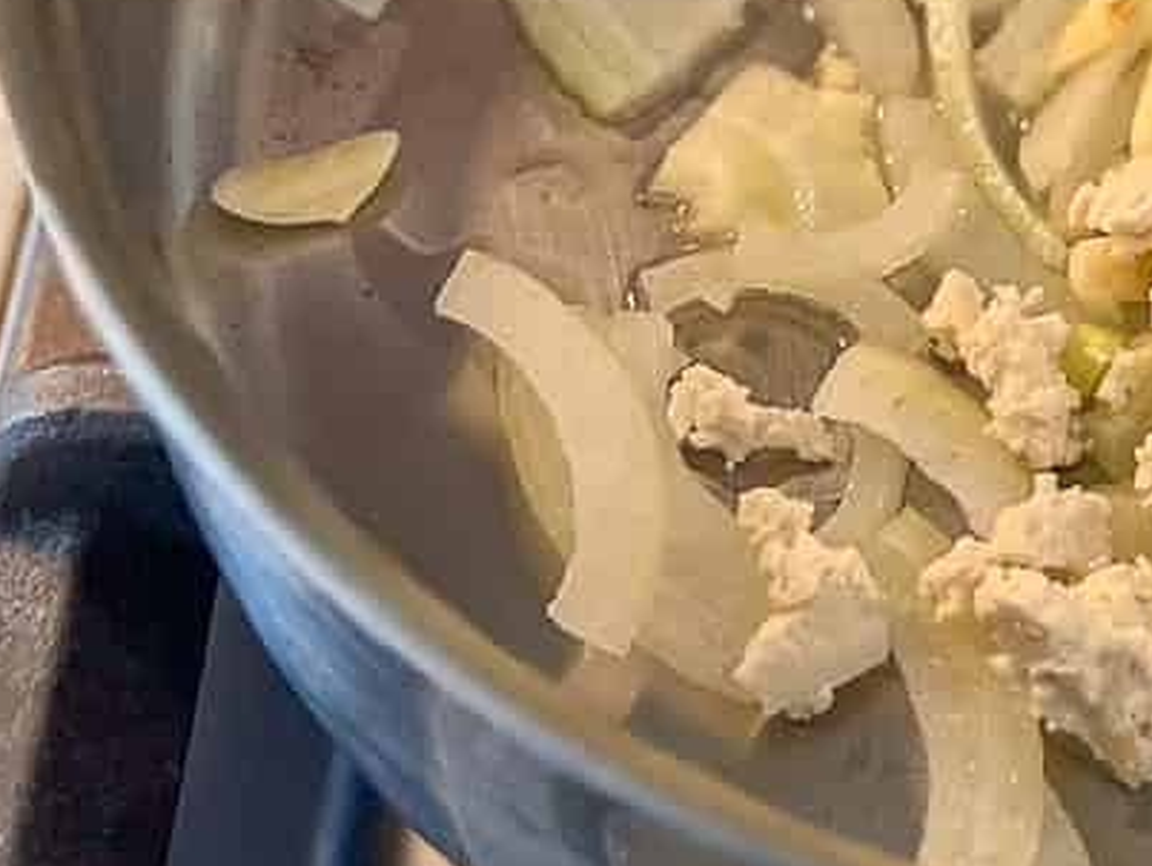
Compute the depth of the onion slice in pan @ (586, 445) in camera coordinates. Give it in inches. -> The depth is 20.1 inches.
